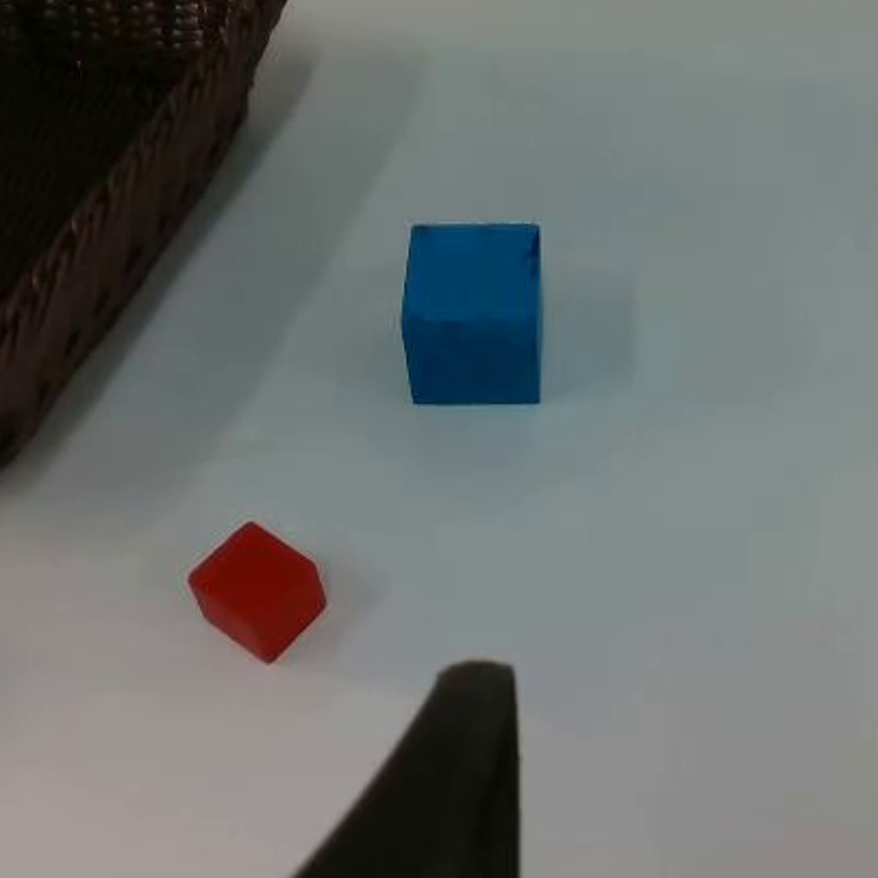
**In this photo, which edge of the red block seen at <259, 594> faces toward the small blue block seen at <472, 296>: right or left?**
right

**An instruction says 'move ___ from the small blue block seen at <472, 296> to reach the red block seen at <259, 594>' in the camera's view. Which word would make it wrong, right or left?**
right

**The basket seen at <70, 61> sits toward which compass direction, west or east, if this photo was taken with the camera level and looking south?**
east

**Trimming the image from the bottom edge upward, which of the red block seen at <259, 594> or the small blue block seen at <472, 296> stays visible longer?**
the small blue block

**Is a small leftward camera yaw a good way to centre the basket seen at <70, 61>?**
yes

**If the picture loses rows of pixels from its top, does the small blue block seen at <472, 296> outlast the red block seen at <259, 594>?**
no

